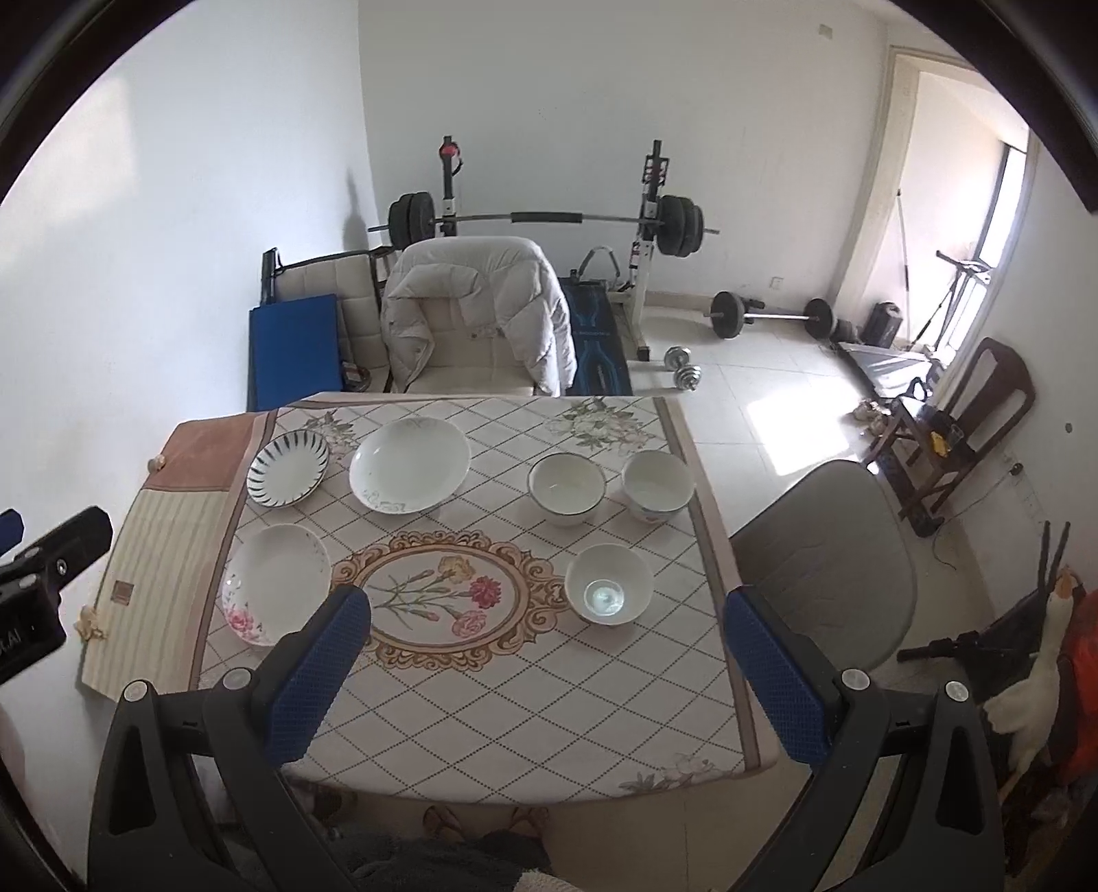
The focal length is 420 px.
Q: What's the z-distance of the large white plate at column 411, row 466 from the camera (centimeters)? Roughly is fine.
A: 71 centimeters
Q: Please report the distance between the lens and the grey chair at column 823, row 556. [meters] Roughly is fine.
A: 0.60 meters
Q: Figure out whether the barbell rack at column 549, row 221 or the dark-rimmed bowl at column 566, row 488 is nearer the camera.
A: The dark-rimmed bowl
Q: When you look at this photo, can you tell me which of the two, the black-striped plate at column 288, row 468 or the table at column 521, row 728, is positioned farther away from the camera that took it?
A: The black-striped plate
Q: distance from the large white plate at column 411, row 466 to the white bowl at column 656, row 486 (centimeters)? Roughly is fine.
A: 41 centimeters
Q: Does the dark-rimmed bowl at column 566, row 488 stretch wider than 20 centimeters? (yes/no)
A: No
